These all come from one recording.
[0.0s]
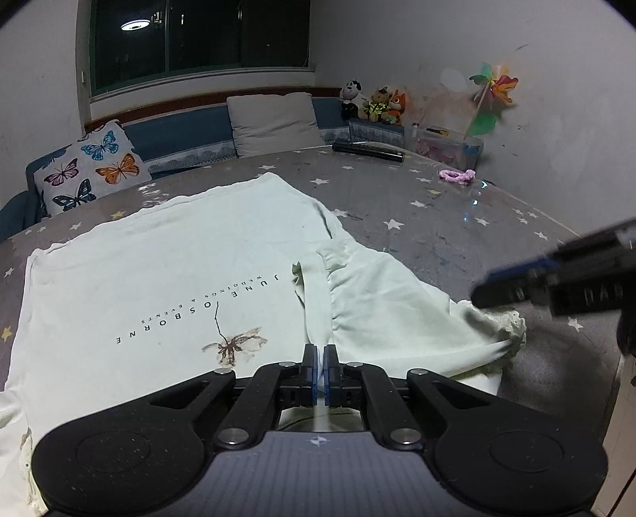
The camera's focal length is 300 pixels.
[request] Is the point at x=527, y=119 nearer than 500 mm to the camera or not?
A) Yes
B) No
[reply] B
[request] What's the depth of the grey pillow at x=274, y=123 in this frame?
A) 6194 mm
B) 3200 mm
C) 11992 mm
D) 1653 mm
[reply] D
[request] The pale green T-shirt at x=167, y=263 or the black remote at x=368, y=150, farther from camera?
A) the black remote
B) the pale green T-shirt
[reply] A
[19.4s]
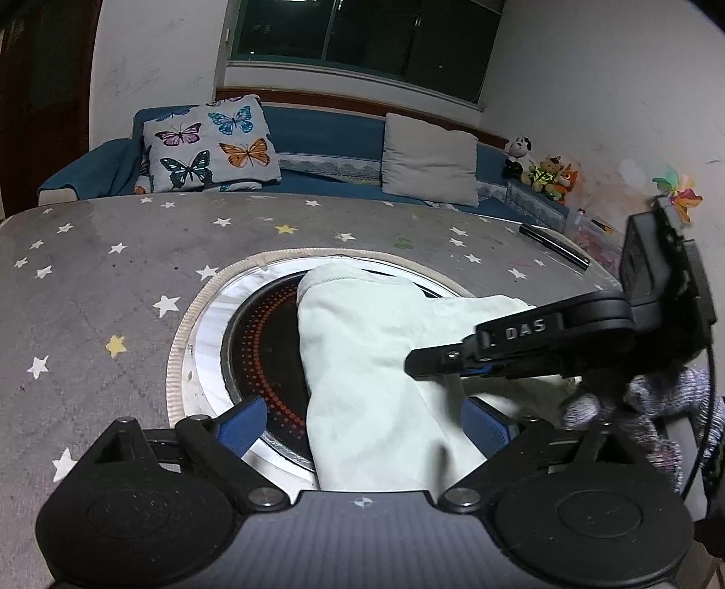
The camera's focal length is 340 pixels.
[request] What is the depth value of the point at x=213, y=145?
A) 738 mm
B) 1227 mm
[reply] B
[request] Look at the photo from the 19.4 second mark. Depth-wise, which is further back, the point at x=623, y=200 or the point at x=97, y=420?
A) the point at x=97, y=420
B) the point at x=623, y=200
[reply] B
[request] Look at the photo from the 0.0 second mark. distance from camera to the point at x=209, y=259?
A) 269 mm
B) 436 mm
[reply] A
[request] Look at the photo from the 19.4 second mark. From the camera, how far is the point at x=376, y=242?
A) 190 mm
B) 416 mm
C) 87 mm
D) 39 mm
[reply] B
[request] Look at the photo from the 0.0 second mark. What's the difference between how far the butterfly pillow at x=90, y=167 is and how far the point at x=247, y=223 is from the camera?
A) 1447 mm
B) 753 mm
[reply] B
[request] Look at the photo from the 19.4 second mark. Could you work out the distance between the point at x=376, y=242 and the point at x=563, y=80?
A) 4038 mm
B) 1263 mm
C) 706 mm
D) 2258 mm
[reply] D
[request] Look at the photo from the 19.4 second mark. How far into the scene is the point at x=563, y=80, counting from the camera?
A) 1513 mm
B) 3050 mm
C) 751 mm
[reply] A
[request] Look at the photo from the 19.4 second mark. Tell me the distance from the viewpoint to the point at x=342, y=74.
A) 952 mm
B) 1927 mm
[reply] B
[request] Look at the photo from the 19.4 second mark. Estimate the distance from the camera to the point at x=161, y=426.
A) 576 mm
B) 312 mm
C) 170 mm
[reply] C
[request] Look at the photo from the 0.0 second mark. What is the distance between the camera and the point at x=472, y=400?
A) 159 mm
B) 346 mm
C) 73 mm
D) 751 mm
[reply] C
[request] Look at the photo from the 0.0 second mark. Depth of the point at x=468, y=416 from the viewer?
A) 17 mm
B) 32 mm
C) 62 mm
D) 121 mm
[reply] C
